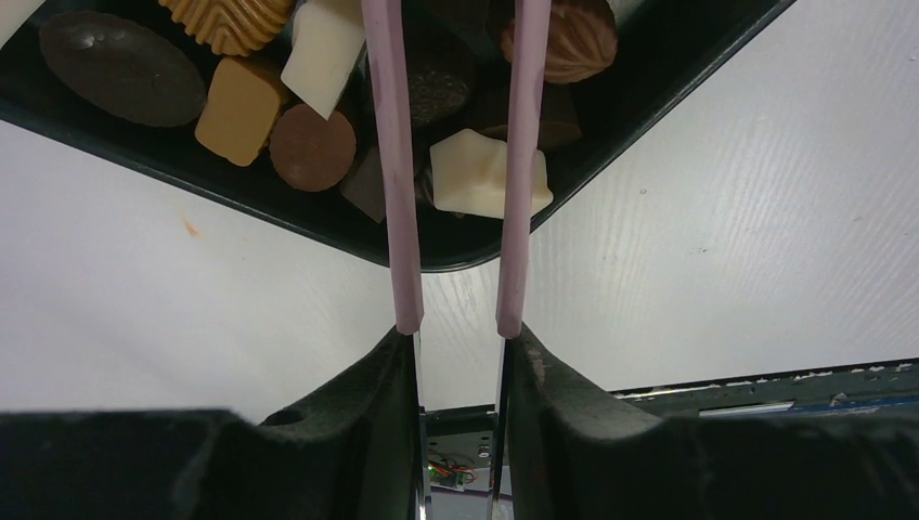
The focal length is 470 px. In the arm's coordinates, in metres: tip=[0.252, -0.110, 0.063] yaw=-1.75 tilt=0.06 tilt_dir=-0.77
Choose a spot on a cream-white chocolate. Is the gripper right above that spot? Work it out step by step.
Cream-white chocolate: pixel (470, 154)
Where the gripper would land: (457, 241)
Error right in the picture ≈ 0.004 m
Error up in the picture ≈ 0.045 m
Picture right, in the arm's axes = (cos(yaw), sin(yaw)) = (cos(-1.75), sin(-1.75)) = (-0.178, -0.984)
Picture up, in the arm's axes = (-sin(yaw), cos(yaw)) = (0.984, -0.178)
Move = error right × picture right + error up × picture up = 0.004 × (-0.178, -0.984) + 0.045 × (0.984, -0.178) = (0.044, -0.012) m
New position = tip + move = (0.252, -0.110) + (0.044, -0.012) = (0.296, -0.122) m
Length of the move = √(0.044² + (-0.012)²) = 0.046 m
Lined up (within 0.02 m)? 0.046 ≥ 0.02, so no
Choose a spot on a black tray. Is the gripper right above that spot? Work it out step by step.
Black tray: pixel (681, 37)
Where the gripper would land: (457, 241)
Error right in the picture ≈ 0.060 m
Error up in the picture ≈ 0.071 m
Picture right, in the arm's axes = (cos(yaw), sin(yaw)) = (cos(-1.75), sin(-1.75)) = (-0.178, -0.984)
Picture up, in the arm's axes = (-sin(yaw), cos(yaw)) = (0.984, -0.178)
Move = error right × picture right + error up × picture up = 0.060 × (-0.178, -0.984) + 0.071 × (0.984, -0.178) = (0.059, -0.072) m
New position = tip + move = (0.252, -0.110) + (0.059, -0.072) = (0.311, -0.182) m
Length of the move = √(0.059² + (-0.072)²) = 0.093 m
Lined up (within 0.02 m)? 0.093 ≥ 0.02, so no
